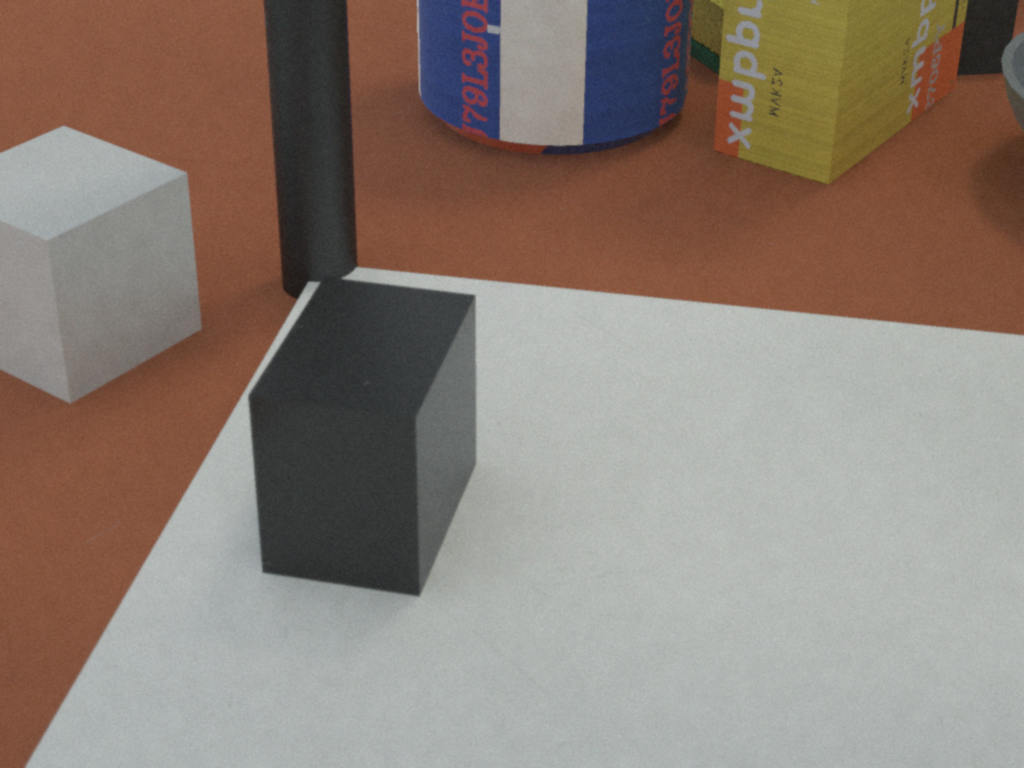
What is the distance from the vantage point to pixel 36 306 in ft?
1.452

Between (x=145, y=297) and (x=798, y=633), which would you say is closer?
(x=798, y=633)

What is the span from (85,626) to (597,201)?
225 mm

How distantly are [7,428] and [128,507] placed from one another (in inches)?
1.84

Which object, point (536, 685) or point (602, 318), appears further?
point (602, 318)

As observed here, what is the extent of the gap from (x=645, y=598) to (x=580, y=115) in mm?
219

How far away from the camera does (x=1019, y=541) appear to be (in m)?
0.399

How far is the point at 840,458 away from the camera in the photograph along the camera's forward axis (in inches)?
16.71

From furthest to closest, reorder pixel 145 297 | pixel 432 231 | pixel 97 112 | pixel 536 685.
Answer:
pixel 97 112 > pixel 432 231 > pixel 145 297 > pixel 536 685

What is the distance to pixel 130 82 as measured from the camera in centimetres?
61.7

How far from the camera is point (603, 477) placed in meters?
0.417

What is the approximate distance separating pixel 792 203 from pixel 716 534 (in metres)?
0.174

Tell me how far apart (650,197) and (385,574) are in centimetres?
20.5

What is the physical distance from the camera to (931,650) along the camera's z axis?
0.368 meters

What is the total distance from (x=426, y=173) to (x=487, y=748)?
0.837ft

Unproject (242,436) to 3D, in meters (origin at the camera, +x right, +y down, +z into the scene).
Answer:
(-0.063, 0.012, 0.430)

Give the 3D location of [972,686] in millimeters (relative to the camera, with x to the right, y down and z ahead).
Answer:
(89, 59, 359)

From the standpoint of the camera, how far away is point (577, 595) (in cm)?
38.2

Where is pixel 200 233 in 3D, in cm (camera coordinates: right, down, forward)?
(-8.9, -4.3, 52.7)

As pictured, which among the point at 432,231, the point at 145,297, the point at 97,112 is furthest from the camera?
the point at 97,112

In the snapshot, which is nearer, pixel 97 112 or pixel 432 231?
pixel 432 231

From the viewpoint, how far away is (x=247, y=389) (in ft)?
1.466

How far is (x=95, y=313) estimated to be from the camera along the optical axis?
449 mm
